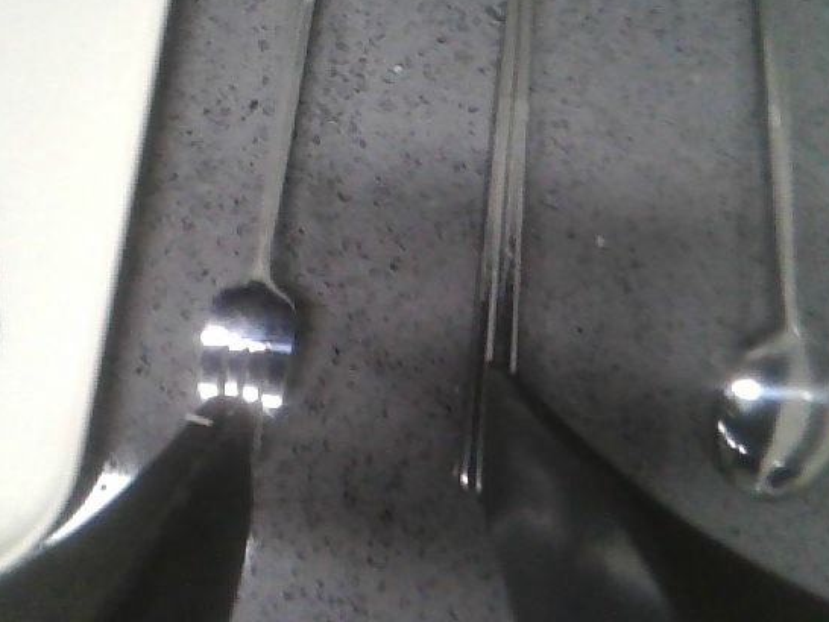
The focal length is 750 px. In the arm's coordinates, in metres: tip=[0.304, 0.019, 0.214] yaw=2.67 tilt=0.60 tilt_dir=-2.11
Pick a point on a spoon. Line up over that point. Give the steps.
Spoon: pixel (781, 401)
Going straight down, the gripper lands at: (359, 435)
Offset right in the image ~ 0.125 m
Offset up in the image ~ 0.008 m
Image right, in the arm's axes = (cos(yaw), sin(yaw)) = (cos(2.67), sin(2.67)) = (-0.891, 0.454)
Image up, in the arm's axes = (-sin(yaw), cos(yaw)) = (-0.454, -0.891)
Move = offset right * image right + offset up * image up = 0.125 * (-0.891, 0.454) + 0.008 * (-0.454, -0.891) = (-0.115, 0.050) m
New position = tip + move = (0.304, 0.019) + (-0.115, 0.050) = (0.189, 0.069) m
Distance to move = sqrt((-0.115)**2 + 0.050**2) = 0.125 m
Already lined up (within 0.02 m)? 0.125 >= 0.02, so no
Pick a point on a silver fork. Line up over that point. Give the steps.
Silver fork: pixel (248, 332)
Going straight down, the gripper lands at: (359, 435)
Offset right in the image ~ -0.031 m
Offset up in the image ~ 0.028 m
Image right, in the arm's axes = (cos(yaw), sin(yaw)) = (cos(2.67), sin(2.67)) = (-0.891, 0.454)
Image up, in the arm's axes = (-sin(yaw), cos(yaw)) = (-0.454, -0.891)
Move = offset right * image right + offset up * image up = -0.031 * (-0.891, 0.454) + 0.028 * (-0.454, -0.891) = (0.015, -0.039) m
New position = tip + move = (0.304, 0.019) + (0.015, -0.039) = (0.319, -0.020) m
Distance to move = sqrt(0.015**2 + (-0.039)**2) = 0.042 m
Already lined up (within 0.02 m)? 0.042 >= 0.02, so no
